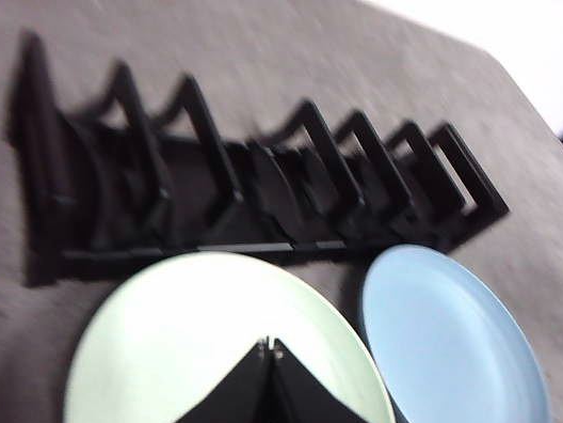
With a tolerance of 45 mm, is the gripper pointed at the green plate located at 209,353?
No.

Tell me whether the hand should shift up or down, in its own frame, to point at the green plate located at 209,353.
Down.

